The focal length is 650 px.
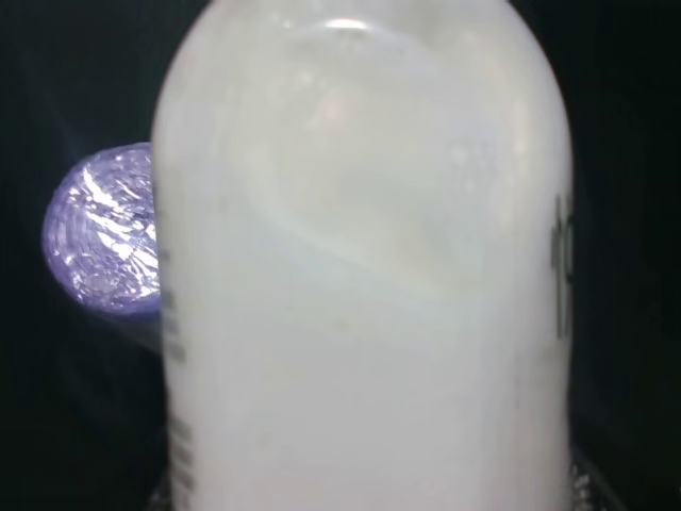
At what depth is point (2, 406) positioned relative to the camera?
1.018ft

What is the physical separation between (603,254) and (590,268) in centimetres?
1.2

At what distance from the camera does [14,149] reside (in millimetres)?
352

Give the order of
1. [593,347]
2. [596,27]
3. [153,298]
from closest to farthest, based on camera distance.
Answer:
[153,298]
[593,347]
[596,27]

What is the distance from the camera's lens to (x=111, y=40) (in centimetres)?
37.8

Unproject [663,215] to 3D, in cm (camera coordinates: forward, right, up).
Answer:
(37.1, 18.2, 2.3)

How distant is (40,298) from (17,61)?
0.465ft

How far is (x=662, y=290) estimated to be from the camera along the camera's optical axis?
14.05 inches

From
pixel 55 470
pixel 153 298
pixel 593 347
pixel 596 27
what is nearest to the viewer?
pixel 153 298

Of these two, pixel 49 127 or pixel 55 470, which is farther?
pixel 49 127

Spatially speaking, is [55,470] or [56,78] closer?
[55,470]

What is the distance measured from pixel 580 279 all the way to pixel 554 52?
0.472 ft

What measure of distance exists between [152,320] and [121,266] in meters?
0.020

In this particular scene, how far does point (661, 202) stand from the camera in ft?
1.228

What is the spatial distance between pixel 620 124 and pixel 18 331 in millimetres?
351

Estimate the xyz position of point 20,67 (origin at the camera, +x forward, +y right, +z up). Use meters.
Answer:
(0.368, -0.181, 0.106)

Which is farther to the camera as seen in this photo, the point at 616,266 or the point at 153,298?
the point at 616,266

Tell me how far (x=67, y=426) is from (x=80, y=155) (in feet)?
0.466

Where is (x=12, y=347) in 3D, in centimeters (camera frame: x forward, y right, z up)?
(31.9, -16.1, -4.4)

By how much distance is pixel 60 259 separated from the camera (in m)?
0.208

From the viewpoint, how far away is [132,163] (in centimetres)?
21.9

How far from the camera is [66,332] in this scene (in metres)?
0.322

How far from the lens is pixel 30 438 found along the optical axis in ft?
1.007
